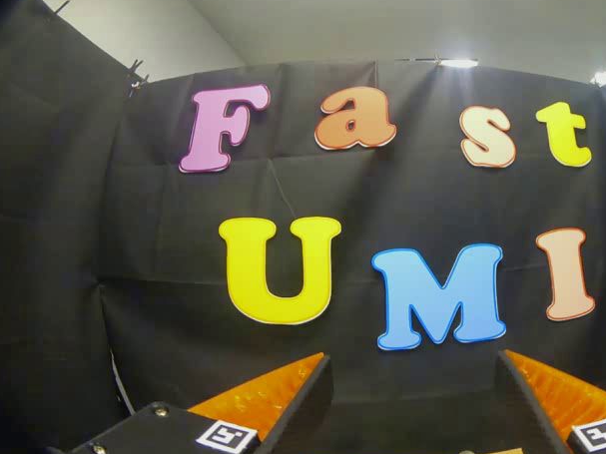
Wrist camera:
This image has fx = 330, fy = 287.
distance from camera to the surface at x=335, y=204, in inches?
32.5 in
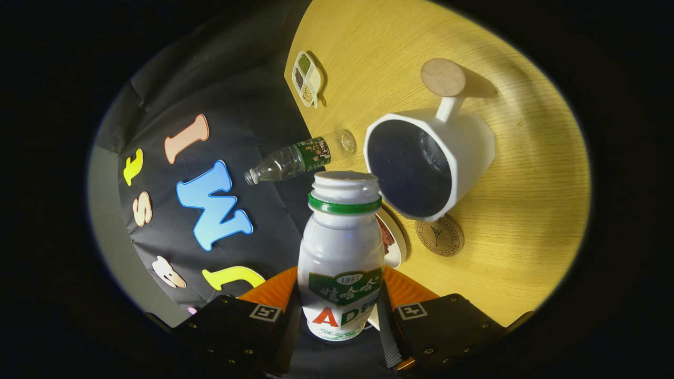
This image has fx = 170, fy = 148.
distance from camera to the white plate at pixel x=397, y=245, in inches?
12.7 in
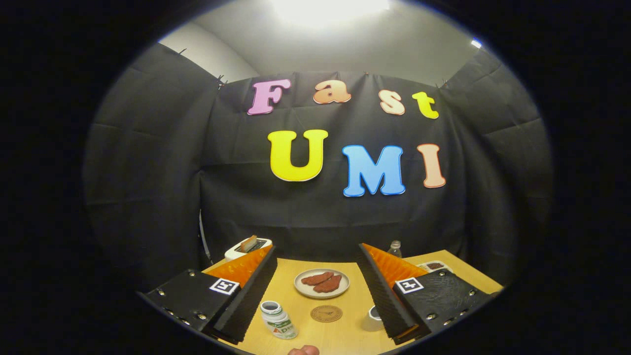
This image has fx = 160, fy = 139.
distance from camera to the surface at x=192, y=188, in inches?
28.9 in
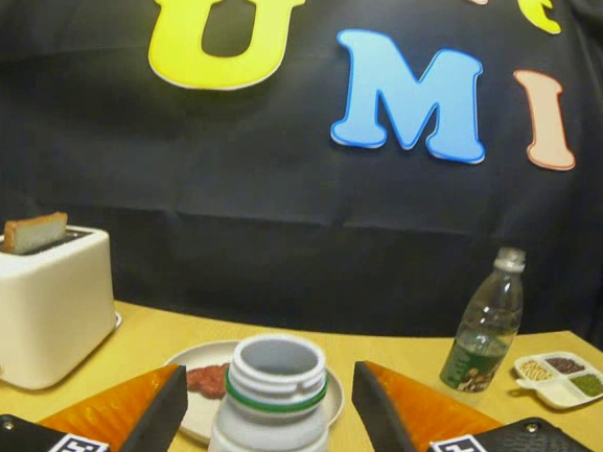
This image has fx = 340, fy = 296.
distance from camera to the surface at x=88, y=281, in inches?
13.9 in
